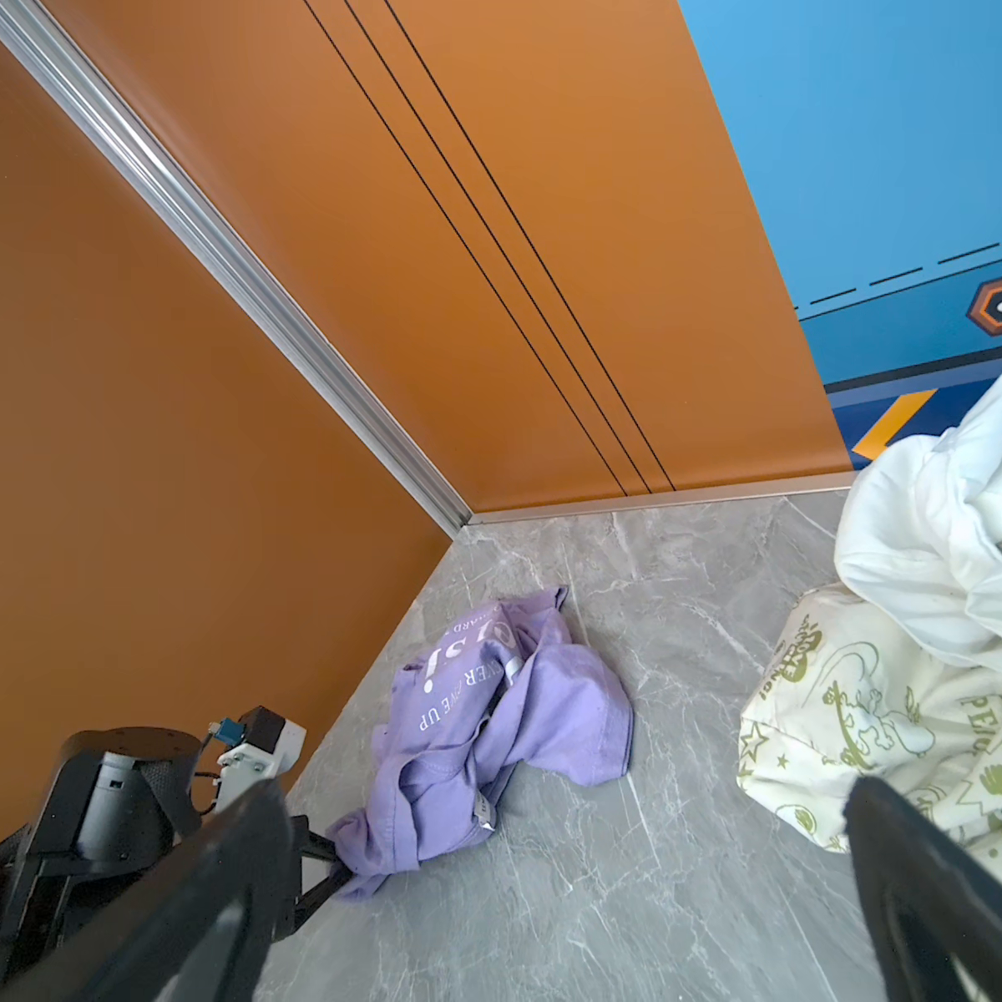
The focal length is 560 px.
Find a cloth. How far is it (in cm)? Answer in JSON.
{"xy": [510, 697], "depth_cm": 48.1}
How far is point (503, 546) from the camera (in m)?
0.775
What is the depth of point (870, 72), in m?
0.344
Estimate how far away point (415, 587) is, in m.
0.899
